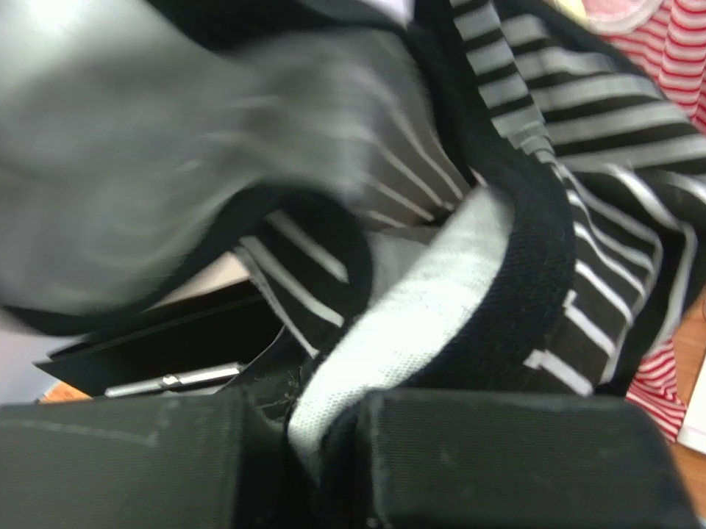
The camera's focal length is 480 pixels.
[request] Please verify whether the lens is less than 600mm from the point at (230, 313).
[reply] Yes
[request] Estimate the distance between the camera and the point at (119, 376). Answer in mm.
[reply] 314
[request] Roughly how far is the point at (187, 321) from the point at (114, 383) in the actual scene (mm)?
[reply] 79
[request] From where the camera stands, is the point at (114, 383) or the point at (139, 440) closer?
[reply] point at (139, 440)
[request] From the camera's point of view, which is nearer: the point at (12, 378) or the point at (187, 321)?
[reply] point at (187, 321)
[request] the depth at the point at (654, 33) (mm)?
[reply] 323
